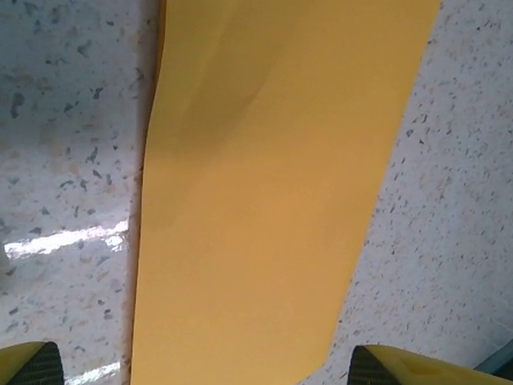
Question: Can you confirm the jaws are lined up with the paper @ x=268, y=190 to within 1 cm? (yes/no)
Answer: No.

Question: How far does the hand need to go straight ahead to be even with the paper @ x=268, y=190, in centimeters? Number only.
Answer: 6.1

